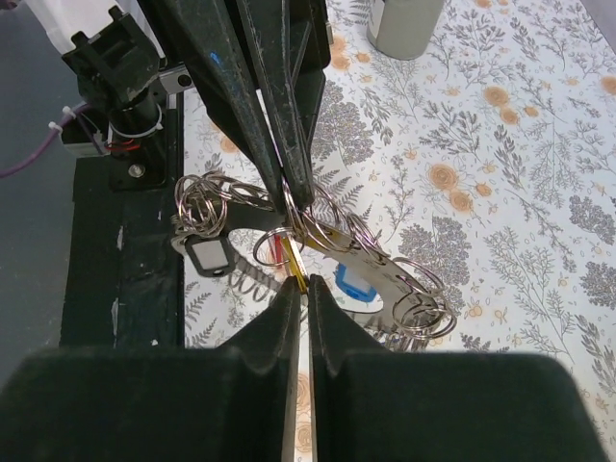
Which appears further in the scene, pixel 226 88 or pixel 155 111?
pixel 155 111

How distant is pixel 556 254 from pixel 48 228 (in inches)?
24.08

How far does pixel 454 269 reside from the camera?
446 mm

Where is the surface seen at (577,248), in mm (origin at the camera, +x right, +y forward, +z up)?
(337, 467, -17)

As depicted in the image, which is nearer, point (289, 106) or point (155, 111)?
point (289, 106)

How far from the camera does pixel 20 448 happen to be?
29 mm

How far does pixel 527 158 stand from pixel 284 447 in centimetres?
56.7

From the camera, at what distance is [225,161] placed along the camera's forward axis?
48.8cm

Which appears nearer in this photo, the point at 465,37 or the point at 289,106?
the point at 289,106

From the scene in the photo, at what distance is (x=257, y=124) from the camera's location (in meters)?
0.116

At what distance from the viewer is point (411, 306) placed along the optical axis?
6.88 inches

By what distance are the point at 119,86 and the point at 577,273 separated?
22.01 inches

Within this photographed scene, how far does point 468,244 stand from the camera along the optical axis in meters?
0.460

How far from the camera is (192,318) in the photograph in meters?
0.404

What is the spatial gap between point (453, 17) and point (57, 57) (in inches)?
24.86

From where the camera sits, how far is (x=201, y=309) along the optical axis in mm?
409

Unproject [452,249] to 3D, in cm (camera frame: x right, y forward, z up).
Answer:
(17.5, 45.6, -1.8)

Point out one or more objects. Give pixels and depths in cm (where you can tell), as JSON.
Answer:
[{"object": "flat metal strip", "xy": [386, 273]}, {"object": "black tag", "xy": [203, 257]}, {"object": "grey round cylinder", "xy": [405, 25], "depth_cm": 53.3}, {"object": "yellow key", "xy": [295, 264]}, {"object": "red key", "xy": [278, 252]}]
